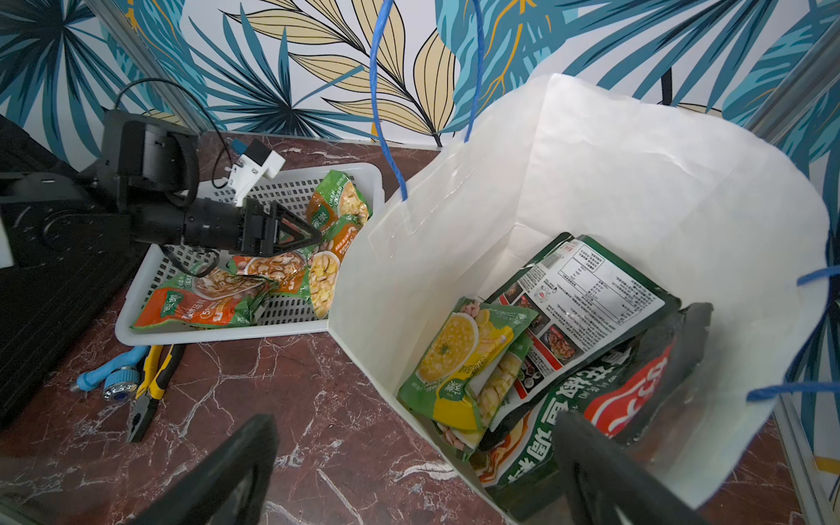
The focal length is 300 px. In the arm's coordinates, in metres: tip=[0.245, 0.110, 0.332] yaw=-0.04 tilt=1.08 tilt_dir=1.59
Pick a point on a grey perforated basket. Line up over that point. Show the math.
Grey perforated basket: at (228, 334)
Where the gripper would land: (441, 466)
Error right in the image ≈ -0.250 m
Error up in the image ≈ 0.119 m
Image right, in the arm's axes = (cos(yaw), sin(yaw)) = (cos(-0.04), sin(-0.04)) = (0.999, -0.040)
Image up, in the arm's axes = (-sin(yaw), cos(yaw)) = (0.040, 0.999)
Move = error right · image right + error up · image up = -0.250 · (0.999, -0.040) + 0.119 · (0.040, 0.999) = (-0.245, 0.129) m
Goal = tip + move = (0.245, 0.110) + (-0.245, 0.129) = (0.000, 0.239) m
Length of the move = √((-0.245)² + 0.129²) = 0.277 m
Already lined up (within 0.02 m)? 0.277 ≥ 0.02, so no
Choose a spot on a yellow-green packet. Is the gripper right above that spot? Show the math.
Yellow-green packet: at (463, 364)
Where the gripper would land: (441, 466)
Error right in the image ≈ 0.032 m
Error up in the image ≈ 0.090 m
Image right, in the arm's axes = (cos(yaw), sin(yaw)) = (cos(-0.04), sin(-0.04)) = (0.999, -0.040)
Image up, in the arm's axes = (-sin(yaw), cos(yaw)) = (0.040, 0.999)
Move = error right · image right + error up · image up = 0.032 · (0.999, -0.040) + 0.090 · (0.040, 0.999) = (0.036, 0.089) m
Goal = tip + move = (0.245, 0.110) + (0.036, 0.089) = (0.281, 0.199) m
Length of the move = √(0.036² + 0.089²) = 0.096 m
Lined up (within 0.02 m)? 0.096 ≥ 0.02, so no
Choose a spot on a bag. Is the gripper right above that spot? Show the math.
Bag: at (613, 181)
Where the gripper would land: (441, 466)
Error right in the image ≈ 0.184 m
Error up in the image ≈ 0.213 m
Image right, in the arm's axes = (cos(yaw), sin(yaw)) = (cos(-0.04), sin(-0.04)) = (0.999, -0.040)
Image up, in the arm's axes = (-sin(yaw), cos(yaw)) = (0.040, 0.999)
Move = error right · image right + error up · image up = 0.184 · (0.999, -0.040) + 0.213 · (0.040, 0.999) = (0.192, 0.205) m
Goal = tip + move = (0.245, 0.110) + (0.192, 0.205) = (0.437, 0.315) m
Length of the move = √(0.192² + 0.205²) = 0.281 m
Lined up (within 0.02 m)? 0.281 ≥ 0.02, so no
